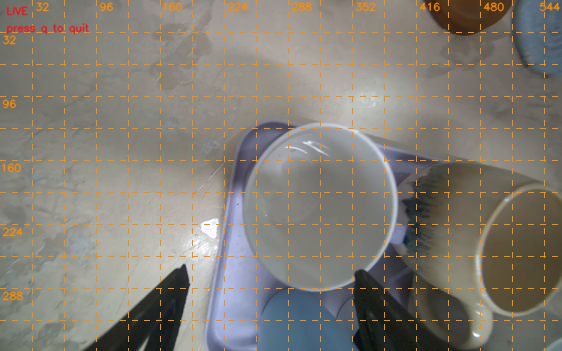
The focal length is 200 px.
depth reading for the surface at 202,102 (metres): 0.176
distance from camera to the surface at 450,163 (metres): 0.162
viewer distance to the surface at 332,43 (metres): 0.191
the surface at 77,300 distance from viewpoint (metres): 0.172
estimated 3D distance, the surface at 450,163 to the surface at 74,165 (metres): 0.313
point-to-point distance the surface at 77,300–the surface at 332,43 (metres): 0.320
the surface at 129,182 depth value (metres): 0.171
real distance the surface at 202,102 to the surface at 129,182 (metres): 0.091
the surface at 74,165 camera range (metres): 0.164
